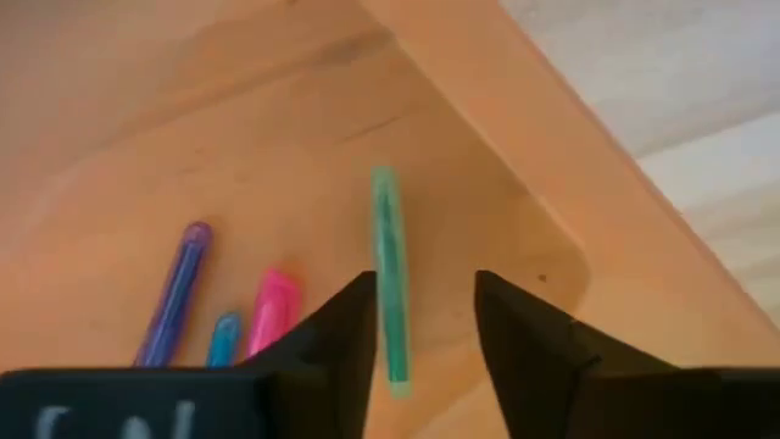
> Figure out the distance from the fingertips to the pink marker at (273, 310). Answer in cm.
6.5 centimeters
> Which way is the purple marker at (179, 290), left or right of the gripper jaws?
left
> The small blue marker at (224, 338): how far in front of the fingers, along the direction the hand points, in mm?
31 millimeters
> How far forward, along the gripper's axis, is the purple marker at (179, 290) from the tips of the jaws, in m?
0.032 meters
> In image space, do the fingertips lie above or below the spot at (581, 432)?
above
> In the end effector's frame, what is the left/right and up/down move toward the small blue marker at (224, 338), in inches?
3.0 inches to the left / 1.5 inches down
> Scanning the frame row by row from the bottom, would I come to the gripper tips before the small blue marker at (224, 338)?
no
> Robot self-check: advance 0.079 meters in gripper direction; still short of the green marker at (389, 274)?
no
